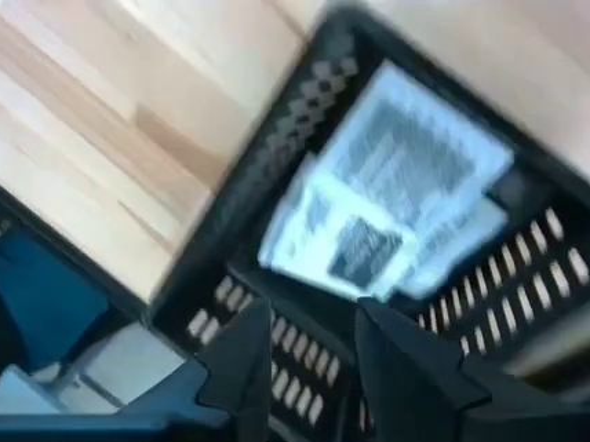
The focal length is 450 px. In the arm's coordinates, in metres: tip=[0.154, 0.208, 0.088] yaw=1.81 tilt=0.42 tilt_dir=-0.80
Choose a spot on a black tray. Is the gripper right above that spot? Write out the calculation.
Black tray: at (531, 262)
Going straight down, the gripper lands at: (387, 179)
Error right in the picture ≈ 0.057 m
Error up in the picture ≈ -0.017 m
Picture right, in the arm's axes = (cos(yaw), sin(yaw)) = (cos(1.81), sin(1.81)) = (-0.237, 0.972)
Picture up, in the arm's axes = (-sin(yaw), cos(yaw)) = (-0.972, -0.237)
Move = error right × picture right + error up × picture up = 0.057 × (-0.237, 0.972) + (-0.017) × (-0.972, -0.237) = (0.003, 0.059) m
Target = tip + move = (0.154, 0.208) + (0.003, 0.059) = (0.157, 0.267) m
Distance to move = √(0.003² + 0.059²) = 0.059 m
Lined up (within 0.02 m)? 0.059 ≥ 0.02, so no
